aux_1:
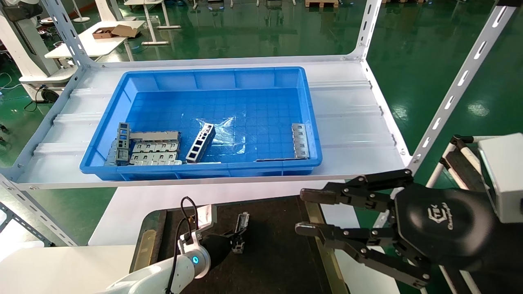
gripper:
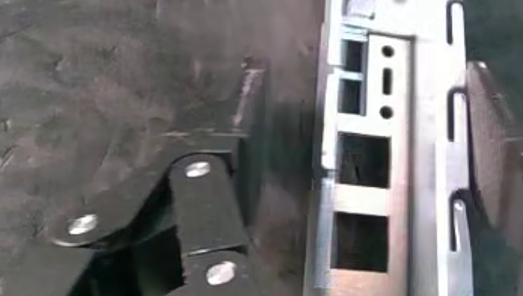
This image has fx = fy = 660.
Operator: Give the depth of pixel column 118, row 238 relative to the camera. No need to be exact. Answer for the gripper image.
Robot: 105 mm
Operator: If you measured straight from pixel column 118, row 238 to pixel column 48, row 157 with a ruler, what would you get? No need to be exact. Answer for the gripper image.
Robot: 50 mm
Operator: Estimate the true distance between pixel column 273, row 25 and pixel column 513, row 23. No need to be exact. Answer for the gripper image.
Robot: 80 mm
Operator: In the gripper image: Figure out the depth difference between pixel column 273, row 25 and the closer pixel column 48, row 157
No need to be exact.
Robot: 23 mm
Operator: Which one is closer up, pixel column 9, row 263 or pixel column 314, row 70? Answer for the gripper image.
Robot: Pixel column 9, row 263
